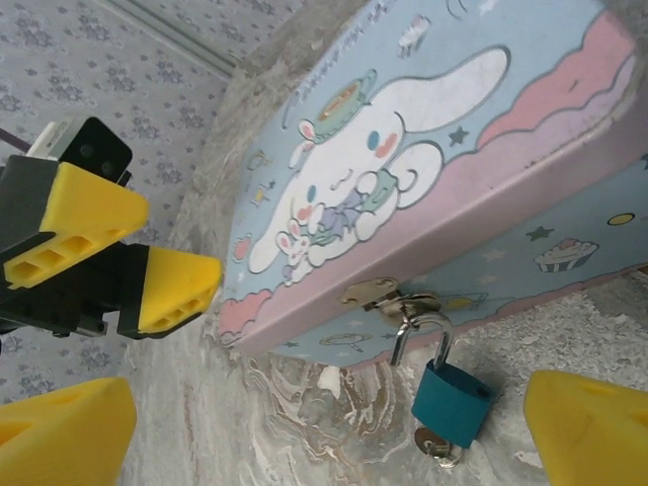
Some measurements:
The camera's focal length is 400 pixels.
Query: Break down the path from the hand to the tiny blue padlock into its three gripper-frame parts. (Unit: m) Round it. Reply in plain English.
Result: To get to the tiny blue padlock: 0.04 meters right, 0.04 meters down and 0.03 meters forward.
